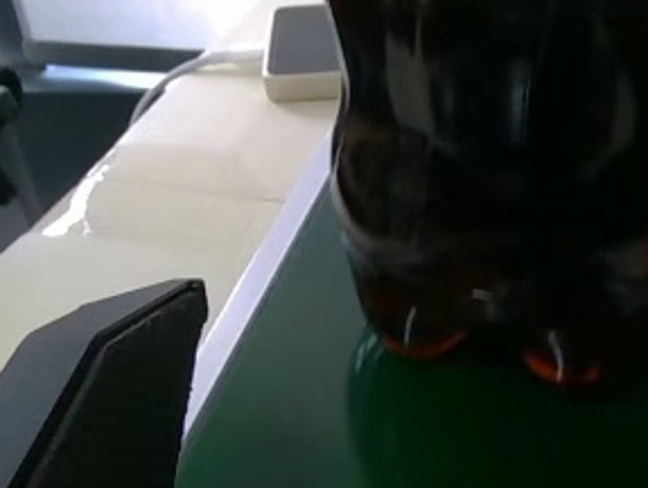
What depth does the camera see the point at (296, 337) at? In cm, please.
14.8 centimetres
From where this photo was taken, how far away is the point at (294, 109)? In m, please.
0.379 metres
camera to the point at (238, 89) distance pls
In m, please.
0.399 metres
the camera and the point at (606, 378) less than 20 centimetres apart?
Yes
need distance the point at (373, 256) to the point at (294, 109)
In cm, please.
26.0 centimetres
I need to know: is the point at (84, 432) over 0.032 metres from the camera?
Yes
